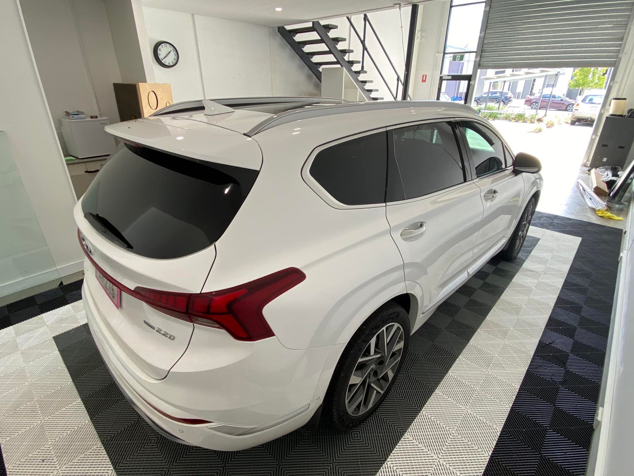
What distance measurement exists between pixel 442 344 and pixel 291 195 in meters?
1.55

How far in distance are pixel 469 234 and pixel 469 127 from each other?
0.70m

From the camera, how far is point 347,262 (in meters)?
1.12

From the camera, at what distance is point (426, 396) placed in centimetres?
170

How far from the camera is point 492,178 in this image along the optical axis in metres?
2.12

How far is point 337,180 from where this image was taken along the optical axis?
3.92 feet

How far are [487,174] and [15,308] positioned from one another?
132 inches

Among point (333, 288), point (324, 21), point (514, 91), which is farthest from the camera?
point (514, 91)

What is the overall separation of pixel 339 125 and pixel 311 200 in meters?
0.36

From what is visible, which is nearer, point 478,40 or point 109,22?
point 109,22

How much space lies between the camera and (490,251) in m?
2.33

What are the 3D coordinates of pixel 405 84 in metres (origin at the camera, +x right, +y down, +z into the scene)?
(1.60, -2.79, 5.98)

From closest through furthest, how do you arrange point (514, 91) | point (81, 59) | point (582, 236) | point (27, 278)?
point (27, 278) → point (582, 236) → point (81, 59) → point (514, 91)

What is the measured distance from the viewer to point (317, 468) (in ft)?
4.50

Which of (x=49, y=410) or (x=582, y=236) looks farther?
(x=582, y=236)

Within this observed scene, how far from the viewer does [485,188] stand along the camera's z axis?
6.55ft

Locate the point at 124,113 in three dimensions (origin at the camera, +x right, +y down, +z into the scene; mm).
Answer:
(-2904, -1882, 4984)

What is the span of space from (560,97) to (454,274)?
46.6 feet

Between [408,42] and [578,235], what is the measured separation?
4.31 meters

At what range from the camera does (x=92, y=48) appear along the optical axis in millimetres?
4824

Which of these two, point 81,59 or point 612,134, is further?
point 612,134

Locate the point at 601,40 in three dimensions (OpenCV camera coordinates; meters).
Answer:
(5.70, -3.95, 6.62)

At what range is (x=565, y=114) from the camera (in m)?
11.9
